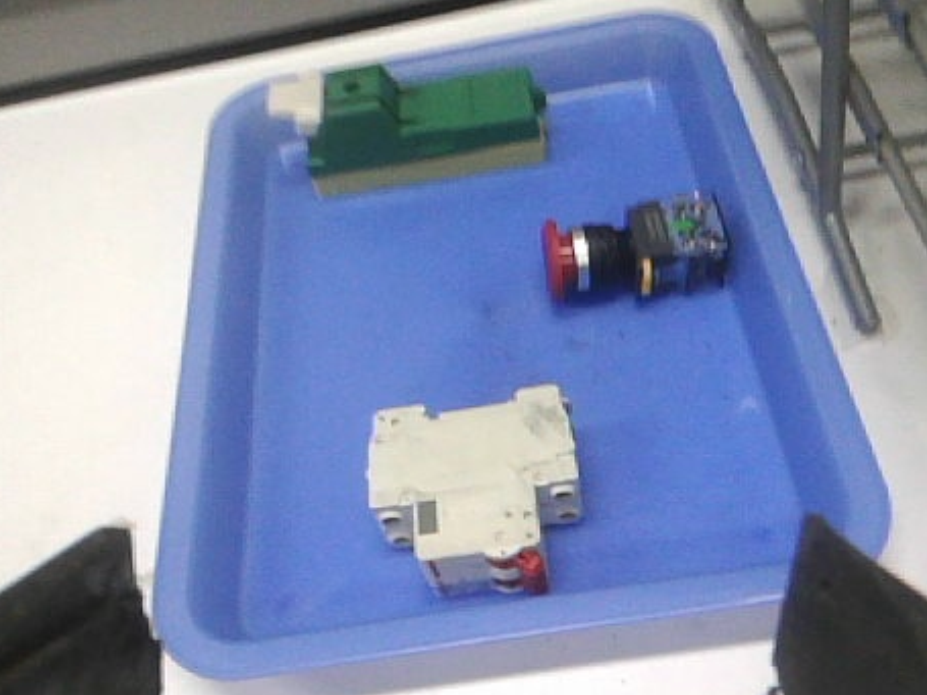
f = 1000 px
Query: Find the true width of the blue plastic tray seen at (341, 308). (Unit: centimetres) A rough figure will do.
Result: 26 centimetres
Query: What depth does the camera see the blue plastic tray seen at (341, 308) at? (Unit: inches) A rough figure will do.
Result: 18 inches
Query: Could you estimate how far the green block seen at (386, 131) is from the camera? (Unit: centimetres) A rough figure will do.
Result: 48 centimetres
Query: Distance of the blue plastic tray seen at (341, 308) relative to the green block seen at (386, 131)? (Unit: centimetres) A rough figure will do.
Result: 9 centimetres
